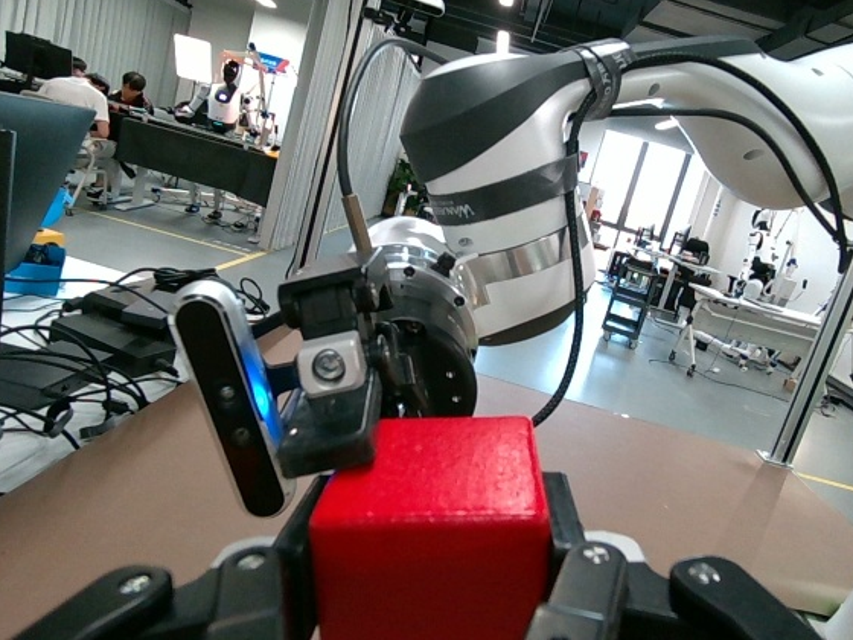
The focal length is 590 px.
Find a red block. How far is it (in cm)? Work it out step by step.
Position in the image: (431, 537)
Edges: (309, 528), (549, 528)
Size in pixels = 549 - 309 = 240 px
Actual size ≈ 4.9 cm
Depth = focal length × actual size / size in pixels = 590 × 4.9 / 240 = 12.0 cm
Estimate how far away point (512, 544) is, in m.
0.119
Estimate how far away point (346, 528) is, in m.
0.119
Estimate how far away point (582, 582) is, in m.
0.107
